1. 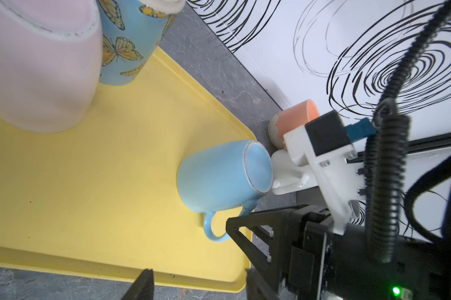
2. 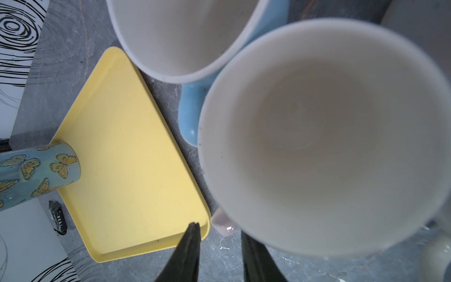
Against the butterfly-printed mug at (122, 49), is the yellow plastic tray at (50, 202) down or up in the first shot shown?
down

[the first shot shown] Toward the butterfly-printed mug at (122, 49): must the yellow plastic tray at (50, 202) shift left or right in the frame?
right

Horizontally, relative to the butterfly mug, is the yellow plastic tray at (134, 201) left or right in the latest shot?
right

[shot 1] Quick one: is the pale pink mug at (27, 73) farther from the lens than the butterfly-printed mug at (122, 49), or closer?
closer

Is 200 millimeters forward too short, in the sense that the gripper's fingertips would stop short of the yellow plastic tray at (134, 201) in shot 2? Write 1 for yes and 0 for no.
0

